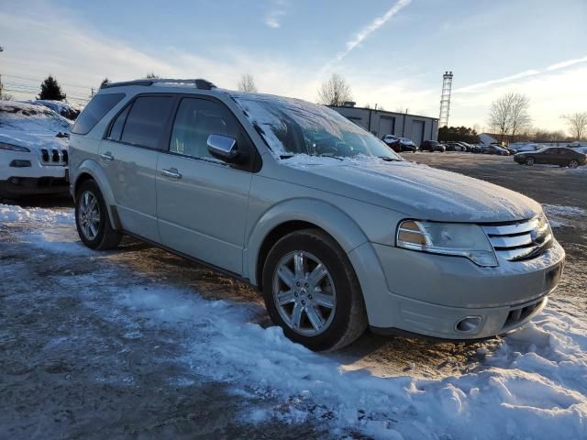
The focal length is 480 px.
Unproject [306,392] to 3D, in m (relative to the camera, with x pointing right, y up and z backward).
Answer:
(0.07, -0.94, -2.59)

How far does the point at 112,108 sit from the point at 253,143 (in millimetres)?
2302

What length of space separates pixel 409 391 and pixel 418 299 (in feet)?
1.68

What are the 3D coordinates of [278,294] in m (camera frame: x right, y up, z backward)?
(-0.10, -0.51, -3.26)

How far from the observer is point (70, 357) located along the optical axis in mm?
2877

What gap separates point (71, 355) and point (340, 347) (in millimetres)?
1653

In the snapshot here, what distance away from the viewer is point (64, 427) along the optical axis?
224 cm

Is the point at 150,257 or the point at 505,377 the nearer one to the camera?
the point at 505,377

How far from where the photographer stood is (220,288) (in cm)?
426

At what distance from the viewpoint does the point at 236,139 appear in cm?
355

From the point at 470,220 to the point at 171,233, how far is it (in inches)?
98.5

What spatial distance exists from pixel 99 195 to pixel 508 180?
17370mm

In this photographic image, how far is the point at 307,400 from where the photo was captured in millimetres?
2543

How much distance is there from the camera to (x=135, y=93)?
15.6 ft

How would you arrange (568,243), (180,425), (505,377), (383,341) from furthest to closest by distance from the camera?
(568,243) → (383,341) → (505,377) → (180,425)

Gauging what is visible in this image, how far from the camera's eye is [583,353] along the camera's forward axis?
3.29 meters

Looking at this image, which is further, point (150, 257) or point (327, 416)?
point (150, 257)

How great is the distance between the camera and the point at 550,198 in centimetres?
1345

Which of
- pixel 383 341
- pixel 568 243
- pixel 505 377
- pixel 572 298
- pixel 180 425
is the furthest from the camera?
pixel 568 243

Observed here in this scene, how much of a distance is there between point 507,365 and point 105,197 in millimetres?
3912

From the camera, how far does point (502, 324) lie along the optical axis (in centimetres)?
275

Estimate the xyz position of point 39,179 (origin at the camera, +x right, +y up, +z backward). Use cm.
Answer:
(-377, 61, -708)

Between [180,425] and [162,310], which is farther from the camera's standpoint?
[162,310]
